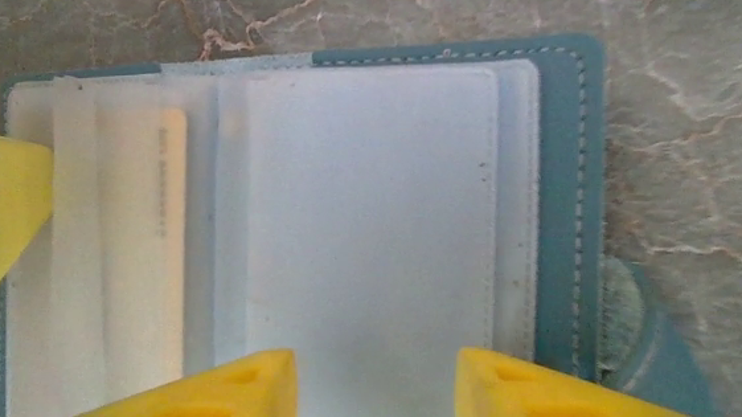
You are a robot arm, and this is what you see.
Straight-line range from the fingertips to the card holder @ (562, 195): two inches.
